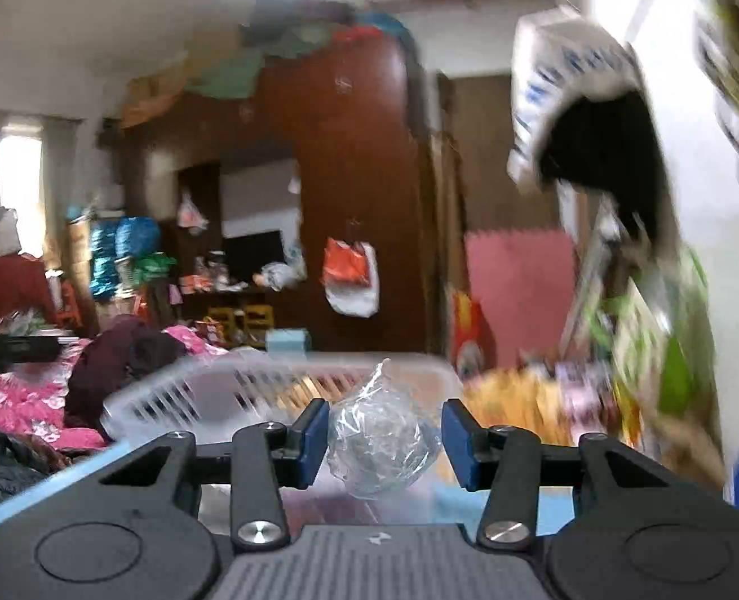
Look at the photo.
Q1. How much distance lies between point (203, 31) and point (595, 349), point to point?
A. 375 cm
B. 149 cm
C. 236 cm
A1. A.

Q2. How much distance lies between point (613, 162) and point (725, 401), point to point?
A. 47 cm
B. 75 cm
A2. B.

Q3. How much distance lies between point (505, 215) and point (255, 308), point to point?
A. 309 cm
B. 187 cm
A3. B.

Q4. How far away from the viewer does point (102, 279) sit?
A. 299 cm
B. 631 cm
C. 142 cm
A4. A.

